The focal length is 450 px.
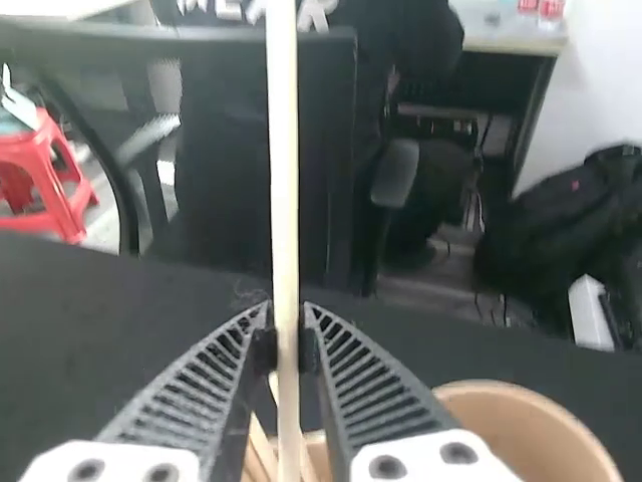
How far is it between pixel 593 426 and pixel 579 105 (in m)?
1.242

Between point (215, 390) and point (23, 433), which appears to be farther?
point (23, 433)

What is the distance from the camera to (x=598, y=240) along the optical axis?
1.073 meters

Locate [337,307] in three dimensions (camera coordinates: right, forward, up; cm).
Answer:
(2.2, 44.3, -7.1)

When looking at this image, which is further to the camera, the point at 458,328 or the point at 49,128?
the point at 49,128

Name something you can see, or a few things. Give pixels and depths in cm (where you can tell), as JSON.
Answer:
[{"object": "brown paper cup", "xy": [522, 413]}, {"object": "pale wooden chopstick", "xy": [284, 150], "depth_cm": 12.3}]

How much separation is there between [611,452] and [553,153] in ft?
4.364

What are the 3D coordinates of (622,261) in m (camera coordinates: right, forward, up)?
(0.685, 1.019, -0.060)

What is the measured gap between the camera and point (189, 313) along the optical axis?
445 mm

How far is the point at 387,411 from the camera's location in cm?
8.9

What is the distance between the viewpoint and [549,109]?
1.402 metres

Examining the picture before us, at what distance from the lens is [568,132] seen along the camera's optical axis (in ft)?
4.582

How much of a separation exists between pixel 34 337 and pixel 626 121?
4.733 feet

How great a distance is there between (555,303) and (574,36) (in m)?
0.732

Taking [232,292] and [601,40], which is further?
[601,40]

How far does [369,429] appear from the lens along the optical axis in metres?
0.086

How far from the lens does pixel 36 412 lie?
0.377 meters

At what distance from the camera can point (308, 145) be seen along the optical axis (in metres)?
0.607
